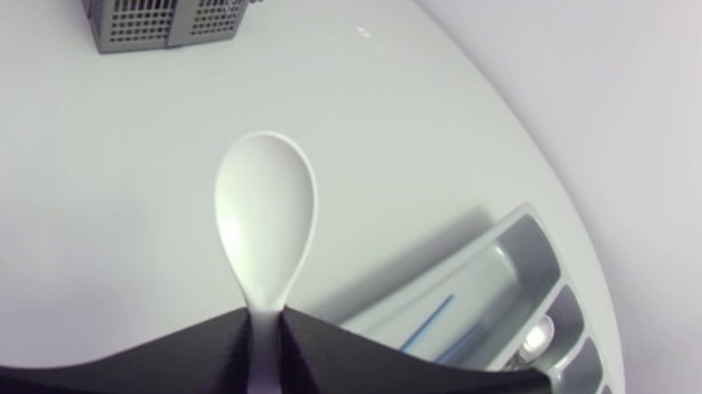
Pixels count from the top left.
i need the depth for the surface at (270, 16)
42.7cm
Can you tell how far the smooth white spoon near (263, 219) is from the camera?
9.5cm
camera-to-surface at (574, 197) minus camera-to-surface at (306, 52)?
21.6cm
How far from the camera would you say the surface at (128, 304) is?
19.4cm
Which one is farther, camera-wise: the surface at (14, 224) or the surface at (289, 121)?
the surface at (289, 121)
